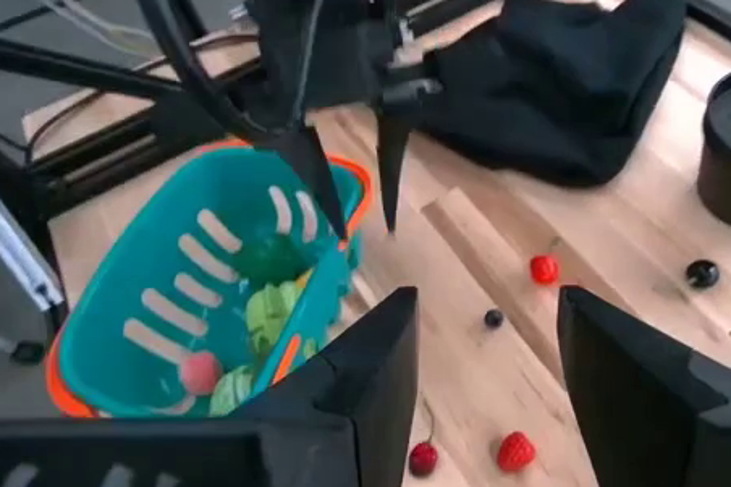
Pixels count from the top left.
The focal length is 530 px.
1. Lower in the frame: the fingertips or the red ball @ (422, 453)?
the red ball @ (422, 453)
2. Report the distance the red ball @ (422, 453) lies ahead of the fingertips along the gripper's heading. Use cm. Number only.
18.9
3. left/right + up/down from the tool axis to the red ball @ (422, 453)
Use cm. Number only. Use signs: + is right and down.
(-2.7, 22.8)
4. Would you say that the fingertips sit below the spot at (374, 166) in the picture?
yes
